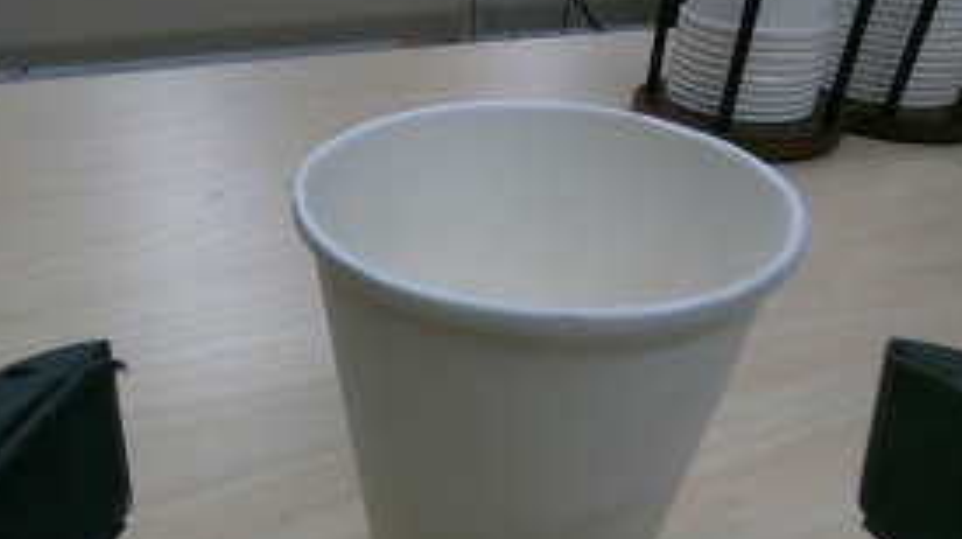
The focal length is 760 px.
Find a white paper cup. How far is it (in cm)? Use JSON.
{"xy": [550, 379], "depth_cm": 9.4}
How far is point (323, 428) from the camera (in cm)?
19.5
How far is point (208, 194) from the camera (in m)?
0.311
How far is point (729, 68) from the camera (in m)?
0.348
